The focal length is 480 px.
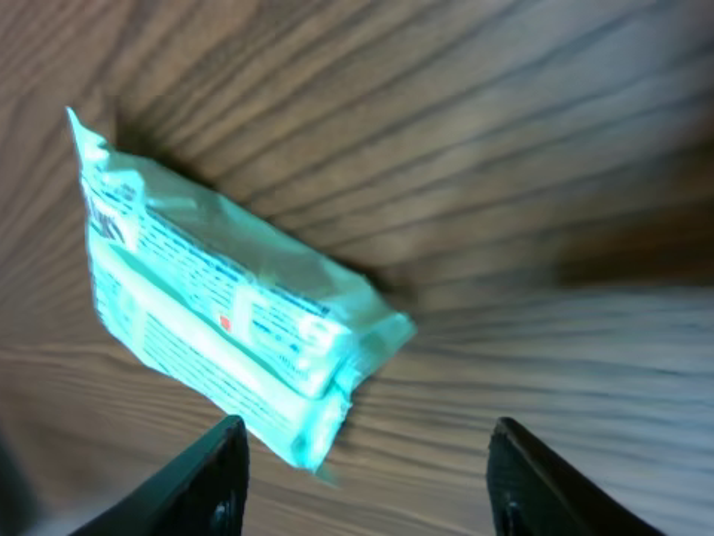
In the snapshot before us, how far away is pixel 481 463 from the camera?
14.4cm

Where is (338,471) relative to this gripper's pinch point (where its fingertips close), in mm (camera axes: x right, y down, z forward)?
(-9, 43, 89)

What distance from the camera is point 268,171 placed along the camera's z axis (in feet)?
0.468

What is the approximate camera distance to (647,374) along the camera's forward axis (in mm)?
106

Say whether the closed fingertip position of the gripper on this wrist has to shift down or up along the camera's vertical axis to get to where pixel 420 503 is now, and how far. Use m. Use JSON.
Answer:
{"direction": "down", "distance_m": 0.047}

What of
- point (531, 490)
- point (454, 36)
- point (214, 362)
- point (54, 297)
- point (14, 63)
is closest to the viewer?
point (531, 490)

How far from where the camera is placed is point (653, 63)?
83 millimetres

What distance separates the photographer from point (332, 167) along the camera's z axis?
0.130 m

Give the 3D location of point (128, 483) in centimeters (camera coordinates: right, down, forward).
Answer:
(-15.1, 14.2, 32.0)

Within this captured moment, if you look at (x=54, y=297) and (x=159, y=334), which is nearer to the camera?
(x=159, y=334)

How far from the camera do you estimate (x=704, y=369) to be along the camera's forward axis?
0.099 meters

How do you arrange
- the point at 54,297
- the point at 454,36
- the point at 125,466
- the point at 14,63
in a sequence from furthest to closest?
1. the point at 125,466
2. the point at 54,297
3. the point at 14,63
4. the point at 454,36

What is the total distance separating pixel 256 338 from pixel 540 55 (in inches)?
3.84

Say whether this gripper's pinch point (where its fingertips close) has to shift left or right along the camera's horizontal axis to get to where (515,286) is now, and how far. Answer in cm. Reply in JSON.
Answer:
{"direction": "right", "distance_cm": 3.6}

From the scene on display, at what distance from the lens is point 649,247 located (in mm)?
95

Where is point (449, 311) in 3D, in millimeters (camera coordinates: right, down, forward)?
(25, 12, 128)

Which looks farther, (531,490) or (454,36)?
(454,36)

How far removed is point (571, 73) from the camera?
9.1cm

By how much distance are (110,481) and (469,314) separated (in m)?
0.327

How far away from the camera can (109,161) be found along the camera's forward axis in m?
0.150

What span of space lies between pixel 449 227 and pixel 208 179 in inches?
3.30

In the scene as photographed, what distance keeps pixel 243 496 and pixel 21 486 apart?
1.748 ft

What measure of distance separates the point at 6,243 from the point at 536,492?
30.1 centimetres

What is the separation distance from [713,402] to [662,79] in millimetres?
68

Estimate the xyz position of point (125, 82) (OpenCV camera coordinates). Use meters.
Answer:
(-0.077, -0.062, 0.162)

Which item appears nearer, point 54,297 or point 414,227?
point 414,227

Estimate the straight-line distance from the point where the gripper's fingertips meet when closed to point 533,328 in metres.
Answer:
0.051
